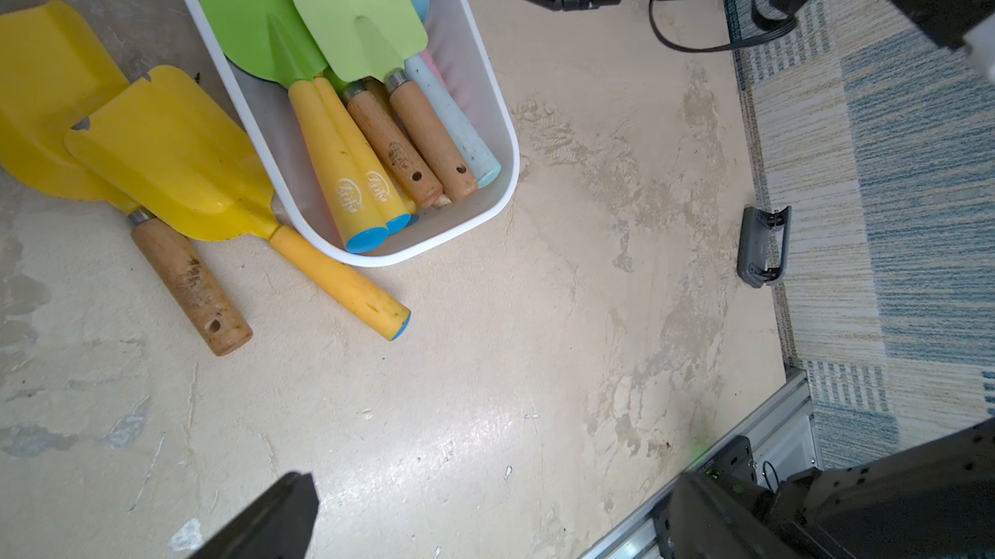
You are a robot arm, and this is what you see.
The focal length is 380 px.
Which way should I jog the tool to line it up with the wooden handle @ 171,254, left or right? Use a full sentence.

Compared with the jaws, the wooden handle @ 171,254 is off to the left.

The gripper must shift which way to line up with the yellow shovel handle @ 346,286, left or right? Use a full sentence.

Compared with the jaws, the yellow shovel handle @ 346,286 is off to the left.

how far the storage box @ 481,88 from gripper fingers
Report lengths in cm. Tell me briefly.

The storage box @ 481,88 sits 25.6 centimeters from the gripper's fingertips.

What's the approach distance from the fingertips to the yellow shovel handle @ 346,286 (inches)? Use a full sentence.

To be level with the yellow shovel handle @ 346,286, the gripper must still advance 6.3 inches.

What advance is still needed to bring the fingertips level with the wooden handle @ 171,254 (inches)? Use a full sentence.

The wooden handle @ 171,254 lies ahead of the gripper tips, along the gripper axis, by 5.1 inches.

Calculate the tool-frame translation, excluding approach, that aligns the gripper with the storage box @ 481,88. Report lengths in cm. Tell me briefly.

It's 1.0 centimeters to the left and 8.0 centimeters up.

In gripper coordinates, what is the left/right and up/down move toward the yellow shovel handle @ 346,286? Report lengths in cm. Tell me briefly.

Go 9.9 centimeters to the left and 3.0 centimeters down.

